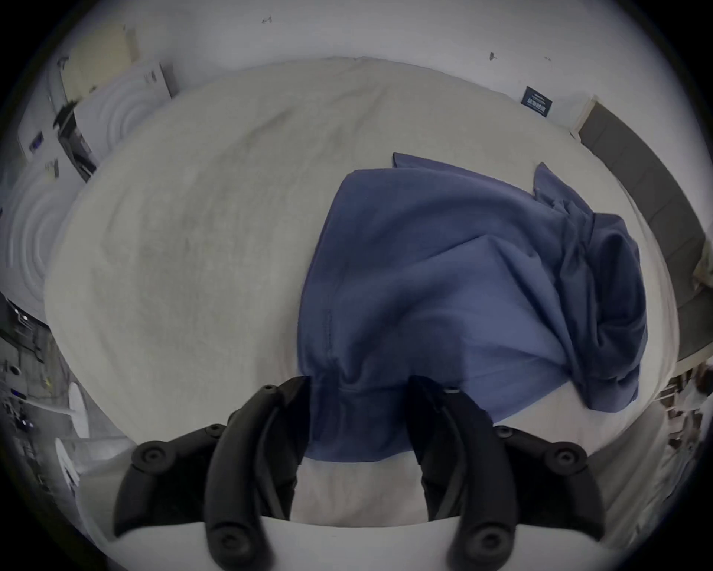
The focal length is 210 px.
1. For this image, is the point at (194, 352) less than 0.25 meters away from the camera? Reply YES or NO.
YES
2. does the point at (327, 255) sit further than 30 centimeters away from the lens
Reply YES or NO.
NO
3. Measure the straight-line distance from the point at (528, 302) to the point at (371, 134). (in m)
0.233
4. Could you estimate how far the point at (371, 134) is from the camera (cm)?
19.3
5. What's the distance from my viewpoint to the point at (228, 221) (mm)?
142
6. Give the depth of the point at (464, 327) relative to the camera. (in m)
0.139
